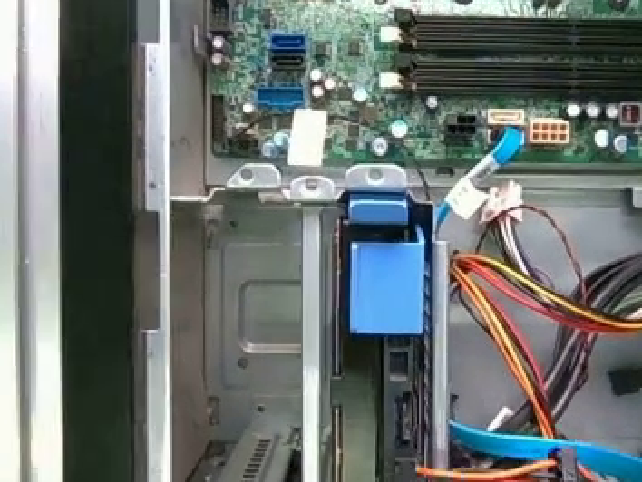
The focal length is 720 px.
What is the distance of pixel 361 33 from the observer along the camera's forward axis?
0.341 m

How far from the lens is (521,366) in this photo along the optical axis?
284 millimetres

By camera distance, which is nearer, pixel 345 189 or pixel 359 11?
pixel 345 189

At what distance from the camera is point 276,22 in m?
0.343

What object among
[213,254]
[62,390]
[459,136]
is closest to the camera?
[62,390]

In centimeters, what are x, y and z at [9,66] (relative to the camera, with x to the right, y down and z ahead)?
(-15.5, -8.8, 37.3)

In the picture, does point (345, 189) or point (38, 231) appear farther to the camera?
point (38, 231)

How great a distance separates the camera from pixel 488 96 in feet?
1.110

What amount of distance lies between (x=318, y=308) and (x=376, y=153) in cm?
14.9

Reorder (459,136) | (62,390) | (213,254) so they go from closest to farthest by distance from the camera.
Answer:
(62,390), (459,136), (213,254)

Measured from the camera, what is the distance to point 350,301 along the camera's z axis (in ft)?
0.670

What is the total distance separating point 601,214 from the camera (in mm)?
349

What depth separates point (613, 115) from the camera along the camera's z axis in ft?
1.070

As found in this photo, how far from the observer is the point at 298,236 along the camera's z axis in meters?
0.361

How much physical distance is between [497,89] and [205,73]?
14.0cm

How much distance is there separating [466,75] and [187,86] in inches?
5.07

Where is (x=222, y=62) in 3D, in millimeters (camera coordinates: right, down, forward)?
(-45, -83, 338)

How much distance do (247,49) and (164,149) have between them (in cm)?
16.2

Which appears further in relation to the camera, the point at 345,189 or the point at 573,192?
the point at 573,192

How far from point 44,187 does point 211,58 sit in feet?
0.359

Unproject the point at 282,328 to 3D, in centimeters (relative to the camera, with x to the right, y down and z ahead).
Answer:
(-1.9, 4.4, 36.5)

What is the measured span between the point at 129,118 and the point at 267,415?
8.38 inches

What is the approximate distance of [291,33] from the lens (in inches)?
13.49
